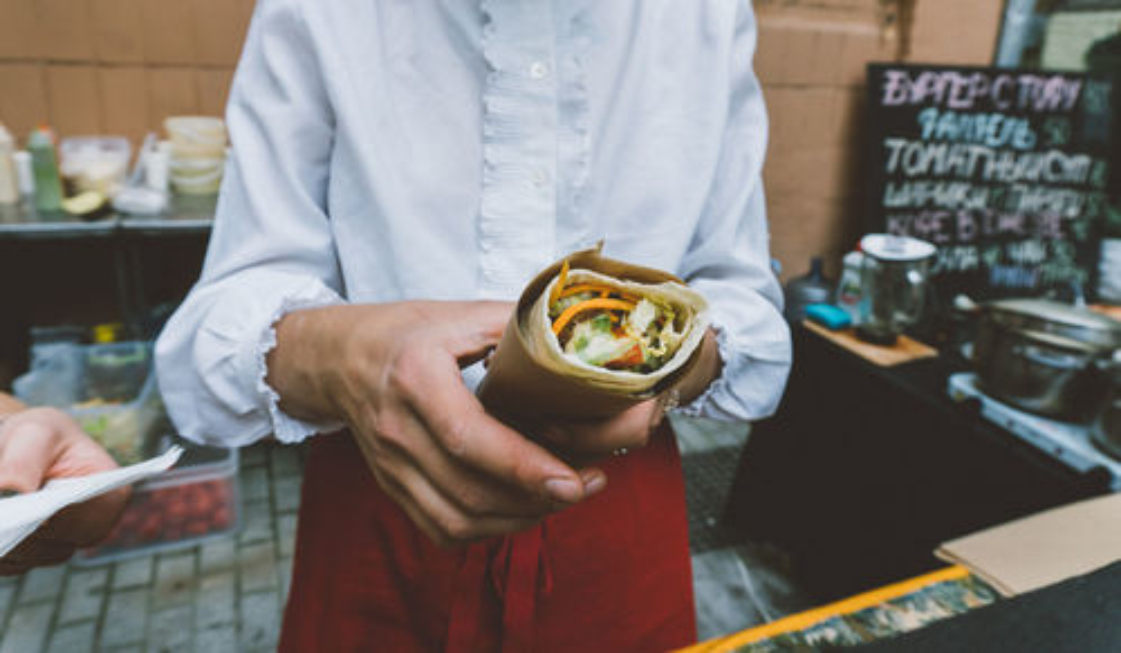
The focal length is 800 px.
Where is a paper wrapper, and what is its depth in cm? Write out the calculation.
Pixel: (579, 382)
Edge pixels: (478, 393), (705, 301)
Size in the image = sqrt((705 - 478)^2 + (393 - 301)^2) = 245 px
Physical size ≈ 14.4 cm
Distance from the camera = focal length * physical size / size in the image = 800 * 14.4 / 245 = 47.0 cm
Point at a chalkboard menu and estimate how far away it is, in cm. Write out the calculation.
Pixel: (992, 173)
Edge pixels: (868, 90), (1097, 238)
Size in the image = sqrt((1097 - 868)^2 + (238 - 90)^2) = 273 px
Physical size ≈ 59.6 cm
Distance from the camera = focal length * physical size / size in the image = 800 * 59.6 / 273 = 174.7 cm
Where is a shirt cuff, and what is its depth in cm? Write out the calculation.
Pixel: (263, 351)
Edge pixels: (285, 443), (297, 295)
Size in the image = sqrt((297 - 285)^2 + (443 - 295)^2) = 148 px
Physical size ≈ 10.8 cm
Distance from the camera = focal length * physical size / size in the image = 800 * 10.8 / 148 = 58.4 cm
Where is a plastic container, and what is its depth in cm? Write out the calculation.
Pixel: (175, 508)
Edge pixels: (79, 564), (236, 467)
Size in the image = sqrt((236 - 79)^2 + (564 - 467)^2) = 185 px
Physical size ≈ 30.9 cm
Distance from the camera = focal length * physical size / size in the image = 800 * 30.9 / 185 = 133.6 cm
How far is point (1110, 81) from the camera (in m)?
1.781
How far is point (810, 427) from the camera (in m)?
1.253
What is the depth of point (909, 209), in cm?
170.3
